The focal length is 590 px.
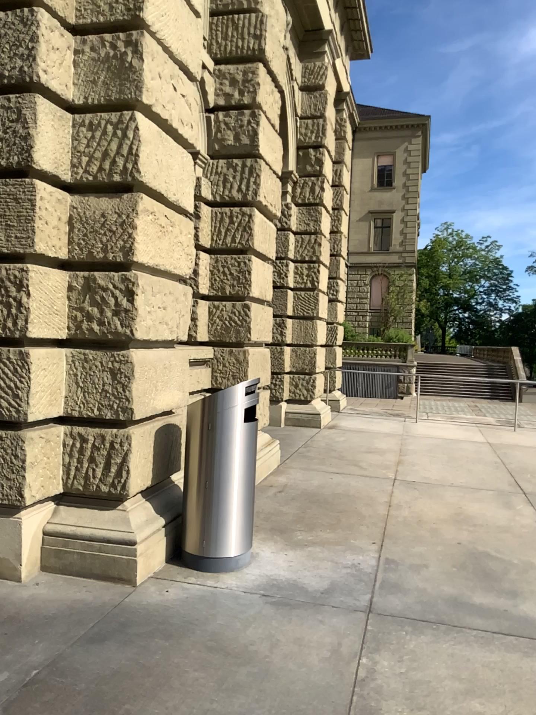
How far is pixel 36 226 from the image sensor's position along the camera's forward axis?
3607mm

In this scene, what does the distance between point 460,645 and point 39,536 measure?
2.55m

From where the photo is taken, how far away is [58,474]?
3826 millimetres

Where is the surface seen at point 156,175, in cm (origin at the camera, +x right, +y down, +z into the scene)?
(-74, -117, 395)

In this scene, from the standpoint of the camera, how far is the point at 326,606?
130 inches

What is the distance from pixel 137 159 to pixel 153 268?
0.71 meters

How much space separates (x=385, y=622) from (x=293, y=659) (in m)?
0.61

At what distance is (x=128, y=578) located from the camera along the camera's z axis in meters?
3.65

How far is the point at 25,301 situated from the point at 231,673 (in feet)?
7.73

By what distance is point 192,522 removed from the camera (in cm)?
392

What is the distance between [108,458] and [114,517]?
0.38 meters

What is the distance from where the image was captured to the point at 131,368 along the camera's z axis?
390cm

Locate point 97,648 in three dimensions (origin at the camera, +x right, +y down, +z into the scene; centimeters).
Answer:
(-82, 144, 285)

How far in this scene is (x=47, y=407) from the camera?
12.4 feet

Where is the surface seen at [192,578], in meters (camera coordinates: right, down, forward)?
(-0.47, 1.43, 3.69)

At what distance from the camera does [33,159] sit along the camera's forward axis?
3.67 metres

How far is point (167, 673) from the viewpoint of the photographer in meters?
2.65
